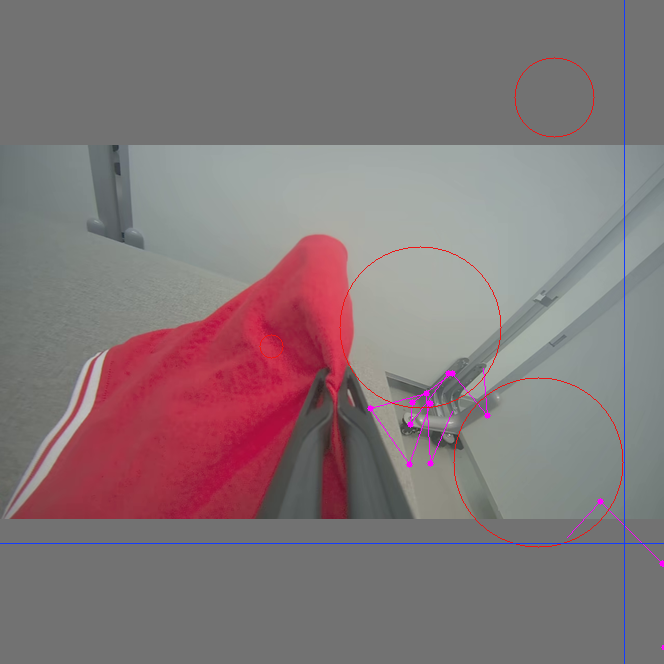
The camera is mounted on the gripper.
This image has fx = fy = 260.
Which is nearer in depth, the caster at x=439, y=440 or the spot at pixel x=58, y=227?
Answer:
The spot at pixel x=58, y=227.
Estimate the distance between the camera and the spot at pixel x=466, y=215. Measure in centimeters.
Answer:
54.3 cm.
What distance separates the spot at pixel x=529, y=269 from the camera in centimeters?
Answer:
61.2 cm.
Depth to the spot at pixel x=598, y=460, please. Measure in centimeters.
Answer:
45.3 cm.
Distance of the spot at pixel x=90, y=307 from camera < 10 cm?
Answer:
Nope.
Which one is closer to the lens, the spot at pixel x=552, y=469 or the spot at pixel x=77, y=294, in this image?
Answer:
The spot at pixel x=77, y=294.
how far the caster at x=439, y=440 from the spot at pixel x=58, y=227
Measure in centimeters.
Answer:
94.5 cm.
